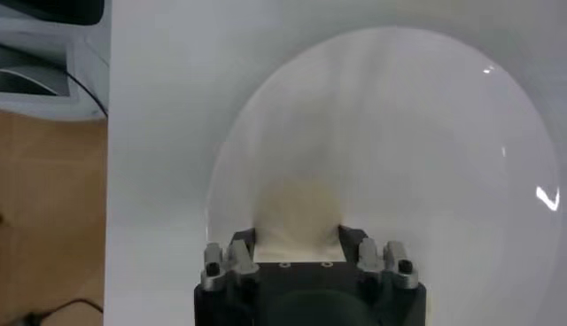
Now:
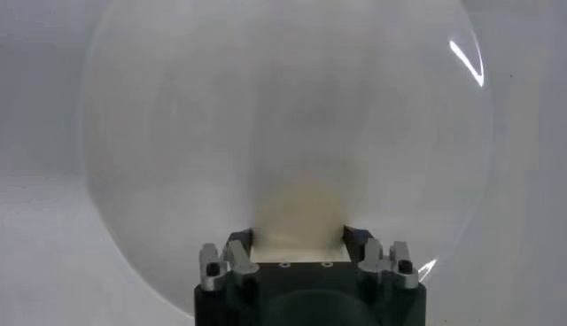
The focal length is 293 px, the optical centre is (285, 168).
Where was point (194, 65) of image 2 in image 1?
[295, 160]
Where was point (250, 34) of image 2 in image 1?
[342, 131]
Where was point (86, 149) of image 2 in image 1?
[209, 233]
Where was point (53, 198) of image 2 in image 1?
[174, 269]
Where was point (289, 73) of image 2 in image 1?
[373, 163]
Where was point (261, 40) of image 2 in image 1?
[351, 136]
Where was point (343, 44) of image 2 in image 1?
[421, 136]
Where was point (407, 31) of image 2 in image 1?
[479, 124]
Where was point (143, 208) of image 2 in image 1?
hidden
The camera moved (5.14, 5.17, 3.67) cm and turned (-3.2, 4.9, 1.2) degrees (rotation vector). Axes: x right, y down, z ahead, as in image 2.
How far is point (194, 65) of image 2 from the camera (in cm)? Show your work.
Same point in image 1: (295, 160)
Lens distortion: small
Corrected for the turn = (295, 160) rotated by (3.2, -4.9, -1.2) degrees = (270, 144)
Disparity in y = 144 - 65 = 79 px
Pixels from centre = 144 - 168 = -24 px
Depth = (focal length * move down - pixels from centre * move ahead) / disparity = (293 * 5.17 - (-24) * 3.67) / 79 = (1514.81 - (-88.08)) / 79 = 1602.89 / 79 = 20.3 cm
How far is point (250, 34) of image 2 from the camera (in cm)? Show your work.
Same point in image 1: (342, 131)
Lens distortion: small
Corrected for the turn = (342, 131) rotated by (3.2, -4.9, -1.2) degrees = (316, 114)
Disparity in y = 114 - 34 = 80 px
Pixels from centre = 114 - 168 = -54 px
Depth = (focal length * move down - pixels from centre * move ahead) / disparity = (293 * 5.17 - (-54) * 3.67) / 80 = (1514.81 - (-198.18)) / 80 = 1712.99 / 80 = 21.4 cm
